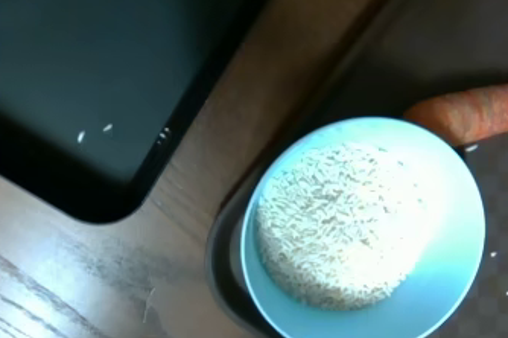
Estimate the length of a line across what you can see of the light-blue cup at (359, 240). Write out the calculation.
True span ≈ 12.0 cm
Edges: (273, 327), (451, 149)
Span in the image = √((451 − 273)² + (327 − 149)²) = 252 px
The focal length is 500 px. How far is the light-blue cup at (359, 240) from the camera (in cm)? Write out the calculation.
Distance = focal length × true span / span in the image = 500 × 12.0 / 252 = 23.8 cm
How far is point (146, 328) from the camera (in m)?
0.29
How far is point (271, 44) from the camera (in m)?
0.26
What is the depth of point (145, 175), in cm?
27.2
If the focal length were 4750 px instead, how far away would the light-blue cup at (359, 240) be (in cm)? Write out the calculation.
Distance = focal length × true span / span in the image = 4750 × 12.0 / 252 = 226.2 cm
